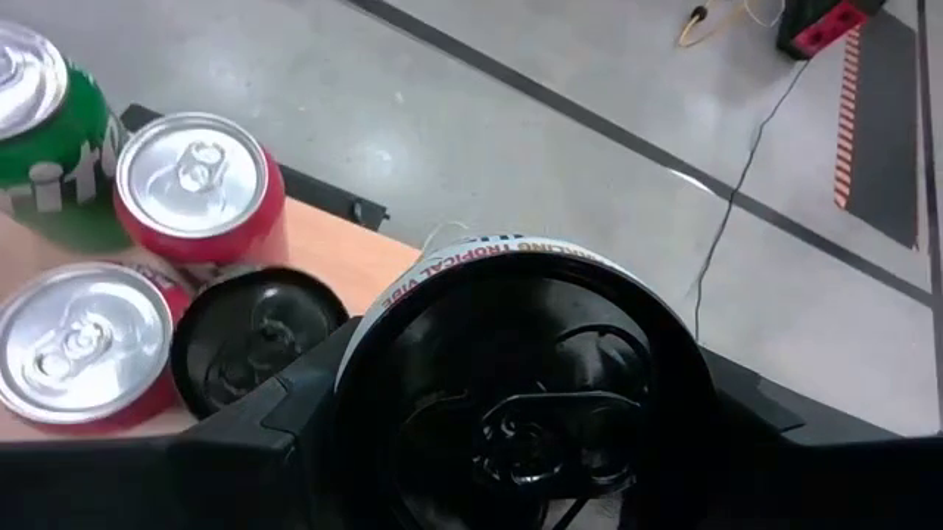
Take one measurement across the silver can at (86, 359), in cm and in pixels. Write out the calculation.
Real size ≈ 5.5 cm
Endpoints: (86, 264), (86, 421)
Size in the image = 421 − 264 = 157 px
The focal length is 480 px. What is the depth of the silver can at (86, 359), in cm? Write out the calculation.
Depth = focal length × real size ÷ size in the image = 480 × 5.5 ÷ 157 = 16.8 cm
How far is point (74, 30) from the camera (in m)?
1.319
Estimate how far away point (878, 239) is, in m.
2.059
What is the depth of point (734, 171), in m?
1.911
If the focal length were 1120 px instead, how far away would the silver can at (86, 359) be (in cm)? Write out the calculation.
Depth = focal length × real size ÷ size in the image = 1120 × 5.5 ÷ 157 = 39.2 cm
